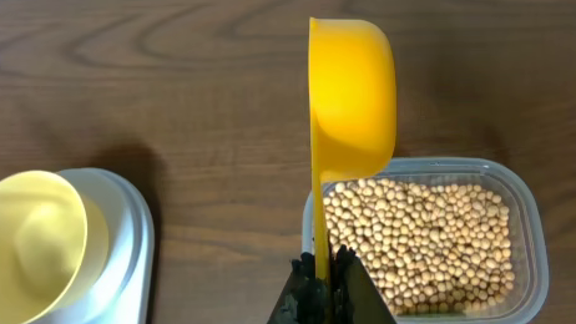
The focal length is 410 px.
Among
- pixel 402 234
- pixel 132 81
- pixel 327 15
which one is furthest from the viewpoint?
pixel 132 81

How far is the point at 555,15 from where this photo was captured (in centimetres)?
37.2

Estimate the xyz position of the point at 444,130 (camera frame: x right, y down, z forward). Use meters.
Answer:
(0.144, -0.029, 0.362)

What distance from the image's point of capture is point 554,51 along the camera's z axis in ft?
1.186

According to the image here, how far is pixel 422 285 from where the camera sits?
0.921ft

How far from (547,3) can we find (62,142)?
1.726 feet

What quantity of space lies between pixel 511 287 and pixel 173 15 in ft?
1.424

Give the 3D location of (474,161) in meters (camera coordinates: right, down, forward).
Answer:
(0.131, 0.000, 0.275)

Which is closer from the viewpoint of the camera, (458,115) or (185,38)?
(458,115)

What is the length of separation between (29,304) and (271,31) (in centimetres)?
33.4

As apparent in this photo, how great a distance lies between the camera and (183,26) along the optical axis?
0.464 metres

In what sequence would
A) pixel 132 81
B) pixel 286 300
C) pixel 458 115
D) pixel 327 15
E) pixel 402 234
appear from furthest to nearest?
pixel 132 81, pixel 327 15, pixel 458 115, pixel 402 234, pixel 286 300

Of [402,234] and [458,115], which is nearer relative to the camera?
[402,234]

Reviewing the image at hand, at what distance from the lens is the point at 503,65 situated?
0.368m

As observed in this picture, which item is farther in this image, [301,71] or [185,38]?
[185,38]

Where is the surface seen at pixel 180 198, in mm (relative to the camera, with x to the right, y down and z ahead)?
(-103, 35, 401)

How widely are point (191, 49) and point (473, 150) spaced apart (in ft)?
1.025

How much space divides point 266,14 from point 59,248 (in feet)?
1.004

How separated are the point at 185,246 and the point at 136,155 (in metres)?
0.112

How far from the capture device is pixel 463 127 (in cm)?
35.9

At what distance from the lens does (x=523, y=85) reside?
1.174 feet

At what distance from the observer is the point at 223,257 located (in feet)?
1.227

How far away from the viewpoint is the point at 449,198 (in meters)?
0.298
